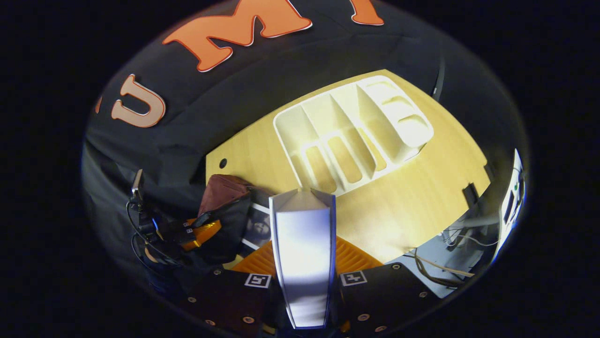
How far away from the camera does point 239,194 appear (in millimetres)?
441

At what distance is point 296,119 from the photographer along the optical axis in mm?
376

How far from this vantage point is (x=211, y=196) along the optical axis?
1.524 feet

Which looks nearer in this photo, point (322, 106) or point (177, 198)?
point (322, 106)

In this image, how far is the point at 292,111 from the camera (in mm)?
344

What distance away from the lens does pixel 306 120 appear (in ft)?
1.274

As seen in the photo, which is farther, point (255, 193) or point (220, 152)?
point (220, 152)

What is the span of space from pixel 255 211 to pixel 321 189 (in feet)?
0.735

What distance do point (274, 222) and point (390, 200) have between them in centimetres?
36.6

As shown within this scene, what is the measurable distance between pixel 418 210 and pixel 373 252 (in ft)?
0.573

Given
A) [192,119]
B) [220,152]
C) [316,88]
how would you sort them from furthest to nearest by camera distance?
[220,152]
[316,88]
[192,119]

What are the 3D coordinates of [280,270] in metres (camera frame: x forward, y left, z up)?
(0.069, 0.012, -0.064)

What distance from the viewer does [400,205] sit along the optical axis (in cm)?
32.1

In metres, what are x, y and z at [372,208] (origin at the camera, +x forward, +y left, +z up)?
(0.349, -0.186, -0.105)

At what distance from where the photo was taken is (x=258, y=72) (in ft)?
1.179

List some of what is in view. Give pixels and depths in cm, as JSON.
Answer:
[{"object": "bag", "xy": [225, 188], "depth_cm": 45.6}]

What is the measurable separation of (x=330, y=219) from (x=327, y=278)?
0.145 ft

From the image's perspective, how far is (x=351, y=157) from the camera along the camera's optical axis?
1.371 ft
